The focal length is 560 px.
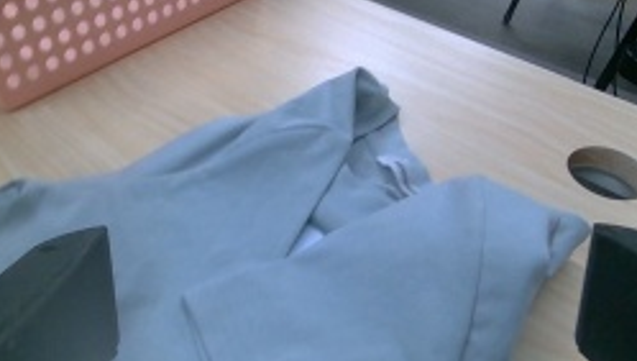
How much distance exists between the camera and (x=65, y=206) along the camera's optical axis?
289 millimetres

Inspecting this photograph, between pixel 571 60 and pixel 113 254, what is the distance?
1.707 meters

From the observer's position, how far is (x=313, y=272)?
0.942 feet

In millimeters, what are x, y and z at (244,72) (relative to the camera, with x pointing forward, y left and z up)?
(430, 57, 82)

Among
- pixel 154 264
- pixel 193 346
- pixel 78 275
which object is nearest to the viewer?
pixel 78 275

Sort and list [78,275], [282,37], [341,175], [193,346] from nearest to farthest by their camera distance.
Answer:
[78,275] → [193,346] → [341,175] → [282,37]

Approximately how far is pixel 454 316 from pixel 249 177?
0.141 meters

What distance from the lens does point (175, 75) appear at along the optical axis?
0.426 meters

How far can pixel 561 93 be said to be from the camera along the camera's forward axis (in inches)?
16.57

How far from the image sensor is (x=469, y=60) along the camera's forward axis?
1.482 ft

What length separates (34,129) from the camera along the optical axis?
0.376 metres

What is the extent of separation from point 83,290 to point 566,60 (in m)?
1.839

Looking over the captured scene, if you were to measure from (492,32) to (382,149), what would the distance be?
1.618 m

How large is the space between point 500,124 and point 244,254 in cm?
20.6

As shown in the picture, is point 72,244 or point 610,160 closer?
point 72,244

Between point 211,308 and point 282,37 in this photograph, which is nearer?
point 211,308

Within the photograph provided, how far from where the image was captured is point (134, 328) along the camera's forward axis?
262 mm

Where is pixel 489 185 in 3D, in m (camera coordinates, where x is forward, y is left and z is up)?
(0.283, -0.086, -0.003)

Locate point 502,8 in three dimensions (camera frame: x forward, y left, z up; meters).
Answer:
(1.943, -0.620, 0.576)

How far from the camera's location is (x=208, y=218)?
307mm

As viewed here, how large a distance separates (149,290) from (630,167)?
306mm

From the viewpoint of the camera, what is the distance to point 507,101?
1.352ft
